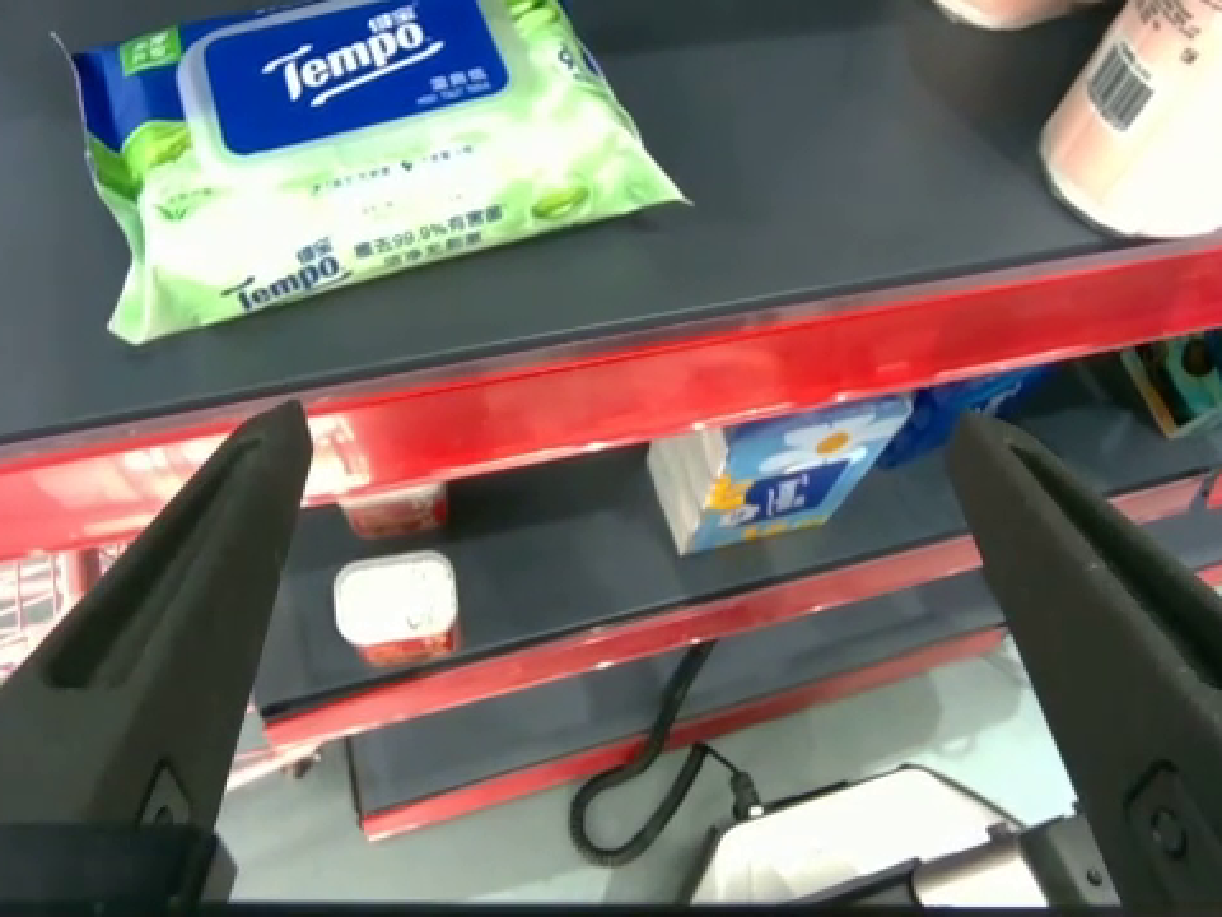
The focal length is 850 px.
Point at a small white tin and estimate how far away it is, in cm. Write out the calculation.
Pixel: (395, 607)
Endpoints: (333, 620), (457, 602)
Size in pixels = √((457 - 333)² + (620 - 602)²) = 125 px
Real size ≈ 8.8 cm
Depth = focal length · real size / size in pixels = 850 · 8.8 / 125 = 59.8 cm
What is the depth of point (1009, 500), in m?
0.105
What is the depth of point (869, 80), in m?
0.375
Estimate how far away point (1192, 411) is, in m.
0.778
